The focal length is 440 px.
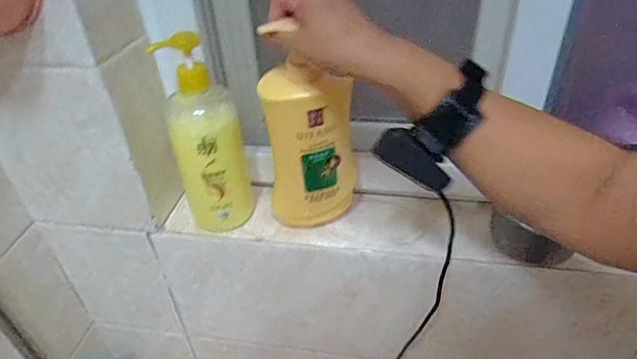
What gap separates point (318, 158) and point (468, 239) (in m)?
0.20

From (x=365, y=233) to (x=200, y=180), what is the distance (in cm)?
21.3

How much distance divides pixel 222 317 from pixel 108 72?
1.258ft

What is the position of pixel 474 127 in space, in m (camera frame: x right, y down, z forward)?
(0.124, -0.041, 0.354)

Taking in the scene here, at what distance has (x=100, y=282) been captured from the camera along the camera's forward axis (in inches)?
26.31

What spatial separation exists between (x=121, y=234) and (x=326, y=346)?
1.094 ft

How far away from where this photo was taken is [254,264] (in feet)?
1.93

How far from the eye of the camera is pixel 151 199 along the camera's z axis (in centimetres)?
55.8

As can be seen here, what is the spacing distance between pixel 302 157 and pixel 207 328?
36.9 cm

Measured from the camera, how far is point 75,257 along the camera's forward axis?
640 millimetres

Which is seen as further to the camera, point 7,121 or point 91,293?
point 91,293

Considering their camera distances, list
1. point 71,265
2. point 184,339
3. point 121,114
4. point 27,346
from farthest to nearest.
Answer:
point 184,339 → point 71,265 → point 27,346 → point 121,114

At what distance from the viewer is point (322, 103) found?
0.43 m

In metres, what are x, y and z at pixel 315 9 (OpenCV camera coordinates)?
(-0.002, -0.140, 0.366)

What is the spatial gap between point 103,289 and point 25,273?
0.11 meters

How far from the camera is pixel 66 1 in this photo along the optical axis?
0.42 metres

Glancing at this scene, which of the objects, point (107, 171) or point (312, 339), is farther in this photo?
point (312, 339)

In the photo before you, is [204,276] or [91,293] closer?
[204,276]

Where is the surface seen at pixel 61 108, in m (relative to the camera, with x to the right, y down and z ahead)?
(-0.284, -0.078, 0.491)

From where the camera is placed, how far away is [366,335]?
63.3 centimetres

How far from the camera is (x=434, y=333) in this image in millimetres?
613

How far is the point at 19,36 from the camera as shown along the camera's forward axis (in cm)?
44.6

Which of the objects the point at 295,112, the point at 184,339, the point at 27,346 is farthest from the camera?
the point at 184,339
